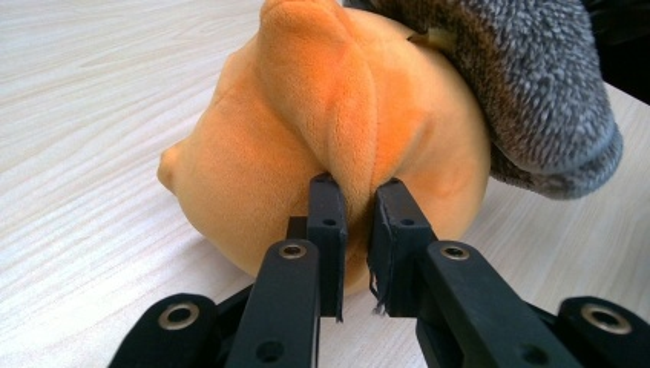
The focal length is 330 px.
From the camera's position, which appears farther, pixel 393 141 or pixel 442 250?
pixel 393 141

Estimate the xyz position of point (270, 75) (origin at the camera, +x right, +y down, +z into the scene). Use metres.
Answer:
(-0.015, -0.029, 0.090)

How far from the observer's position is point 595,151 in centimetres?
11.5

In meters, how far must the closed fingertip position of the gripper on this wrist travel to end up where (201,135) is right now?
0.057

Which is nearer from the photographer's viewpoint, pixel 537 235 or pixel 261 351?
pixel 261 351

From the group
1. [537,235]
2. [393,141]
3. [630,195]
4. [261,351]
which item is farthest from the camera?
[630,195]

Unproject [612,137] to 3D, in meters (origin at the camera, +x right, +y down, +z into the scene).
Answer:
(0.103, -0.017, 0.118)

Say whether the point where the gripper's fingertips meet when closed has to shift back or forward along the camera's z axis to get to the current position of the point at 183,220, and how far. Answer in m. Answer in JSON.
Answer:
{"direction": "forward", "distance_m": 0.070}

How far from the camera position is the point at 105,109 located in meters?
0.221

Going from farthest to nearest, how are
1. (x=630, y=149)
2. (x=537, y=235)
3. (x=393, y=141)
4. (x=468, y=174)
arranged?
(x=630, y=149), (x=537, y=235), (x=468, y=174), (x=393, y=141)

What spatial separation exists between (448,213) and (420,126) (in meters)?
0.040

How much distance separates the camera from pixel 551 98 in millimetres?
113

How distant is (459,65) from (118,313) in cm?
17.5

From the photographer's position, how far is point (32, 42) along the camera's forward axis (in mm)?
249

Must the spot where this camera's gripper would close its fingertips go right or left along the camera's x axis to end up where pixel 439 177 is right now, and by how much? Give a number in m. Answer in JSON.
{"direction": "right", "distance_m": 0.028}

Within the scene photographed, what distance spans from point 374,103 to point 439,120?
0.022 meters

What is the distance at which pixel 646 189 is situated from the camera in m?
0.267

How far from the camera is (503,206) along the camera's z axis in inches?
9.09

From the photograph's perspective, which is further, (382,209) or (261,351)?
(382,209)

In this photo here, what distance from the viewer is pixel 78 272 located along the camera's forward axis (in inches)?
6.22

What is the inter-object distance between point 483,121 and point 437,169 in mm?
28

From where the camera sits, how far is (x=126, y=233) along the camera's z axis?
0.569 ft

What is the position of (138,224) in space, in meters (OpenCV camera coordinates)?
(-0.100, 0.022, 0.178)

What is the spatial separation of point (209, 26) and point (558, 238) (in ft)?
1.075

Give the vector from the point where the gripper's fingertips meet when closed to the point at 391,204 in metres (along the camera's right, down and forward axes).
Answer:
(0.008, -0.002, -0.028)

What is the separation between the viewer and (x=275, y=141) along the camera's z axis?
0.099 metres

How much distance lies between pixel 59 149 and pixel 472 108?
0.740 ft
